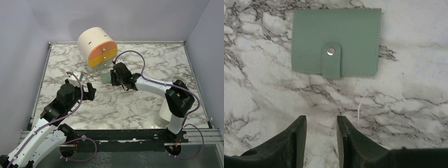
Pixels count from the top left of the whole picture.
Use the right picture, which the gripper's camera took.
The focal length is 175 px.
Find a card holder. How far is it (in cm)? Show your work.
Location: (336, 44)
Endpoints: (291, 43), (379, 44)
Apparent size = √((379 − 291)² + (44 − 43)²) = 88 px
True size ≈ 10.8 cm
Depth = focal length × true size / apparent size = 175 × 10.8 / 88 = 21.5 cm
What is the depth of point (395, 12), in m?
0.202
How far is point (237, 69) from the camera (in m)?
0.249
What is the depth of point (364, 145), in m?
0.082
